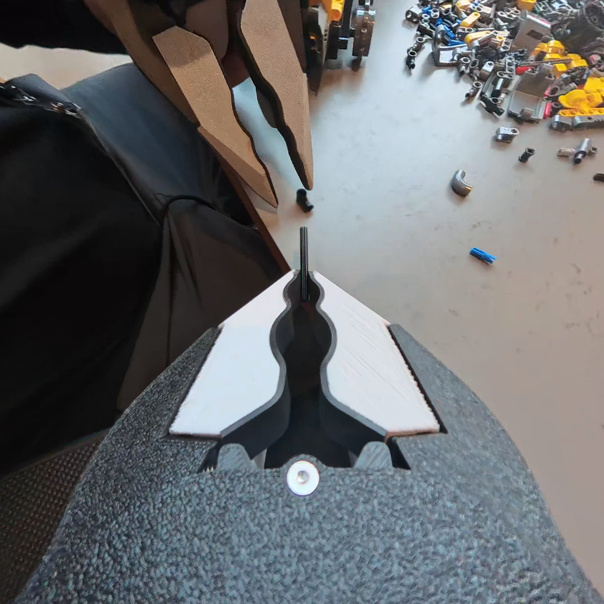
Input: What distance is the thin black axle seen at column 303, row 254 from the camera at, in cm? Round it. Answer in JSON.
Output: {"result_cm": 16}
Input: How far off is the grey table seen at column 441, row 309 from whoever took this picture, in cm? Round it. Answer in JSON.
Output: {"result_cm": 18}
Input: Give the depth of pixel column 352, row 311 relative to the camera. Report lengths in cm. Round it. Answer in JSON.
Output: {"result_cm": 10}
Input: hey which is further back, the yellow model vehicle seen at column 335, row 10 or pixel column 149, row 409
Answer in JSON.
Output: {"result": "yellow model vehicle seen at column 335, row 10"}
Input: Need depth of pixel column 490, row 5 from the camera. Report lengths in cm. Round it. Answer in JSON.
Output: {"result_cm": 29}
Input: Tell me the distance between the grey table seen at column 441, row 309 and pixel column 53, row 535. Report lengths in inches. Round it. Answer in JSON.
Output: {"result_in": 11}
